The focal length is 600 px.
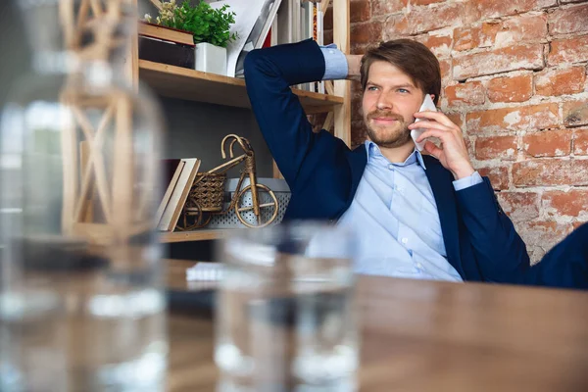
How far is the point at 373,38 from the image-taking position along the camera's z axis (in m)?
2.46

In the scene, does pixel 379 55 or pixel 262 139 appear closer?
pixel 379 55

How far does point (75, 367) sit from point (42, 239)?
0.19ft

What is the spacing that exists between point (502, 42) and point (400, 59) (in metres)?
0.43

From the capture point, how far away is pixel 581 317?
1.72 feet

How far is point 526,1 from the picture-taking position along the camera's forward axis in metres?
2.07

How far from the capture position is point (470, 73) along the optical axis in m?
2.19

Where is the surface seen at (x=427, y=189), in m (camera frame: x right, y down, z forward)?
(0.43, -0.02, 1.90)

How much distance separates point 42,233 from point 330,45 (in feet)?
6.50

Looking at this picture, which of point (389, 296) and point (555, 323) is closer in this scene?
point (555, 323)

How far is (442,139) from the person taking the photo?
5.95ft

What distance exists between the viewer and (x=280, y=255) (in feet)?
0.91

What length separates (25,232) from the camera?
27cm

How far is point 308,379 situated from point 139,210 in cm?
11

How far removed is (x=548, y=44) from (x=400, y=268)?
0.97 meters

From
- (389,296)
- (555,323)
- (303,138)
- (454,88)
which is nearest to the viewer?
(555,323)

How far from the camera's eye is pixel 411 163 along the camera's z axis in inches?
78.3

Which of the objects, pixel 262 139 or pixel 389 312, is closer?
pixel 389 312

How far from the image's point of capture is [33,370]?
259mm

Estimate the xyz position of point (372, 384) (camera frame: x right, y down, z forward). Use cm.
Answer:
(4, 10, 31)

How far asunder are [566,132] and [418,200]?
0.57 m

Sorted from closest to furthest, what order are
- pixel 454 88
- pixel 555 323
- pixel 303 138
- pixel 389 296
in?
pixel 555 323, pixel 389 296, pixel 303 138, pixel 454 88

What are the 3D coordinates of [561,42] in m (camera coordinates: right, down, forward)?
(0.89, -0.51, 1.99)
